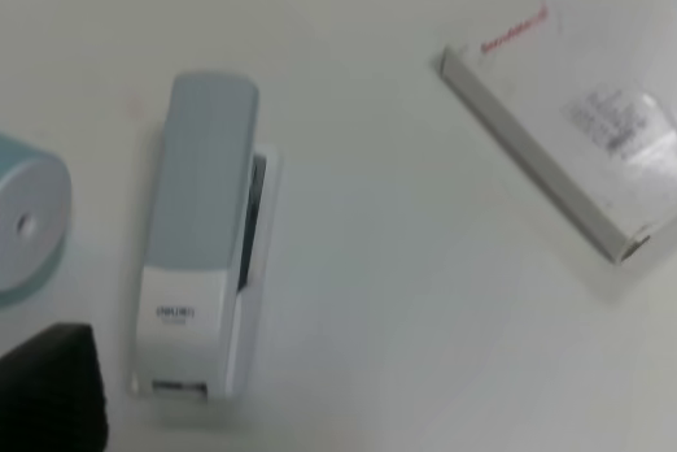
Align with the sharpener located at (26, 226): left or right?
left

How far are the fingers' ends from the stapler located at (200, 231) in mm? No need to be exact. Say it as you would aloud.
two hundred forty millimetres

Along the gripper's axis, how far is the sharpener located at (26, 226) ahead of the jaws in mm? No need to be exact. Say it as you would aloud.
two hundred eighteen millimetres

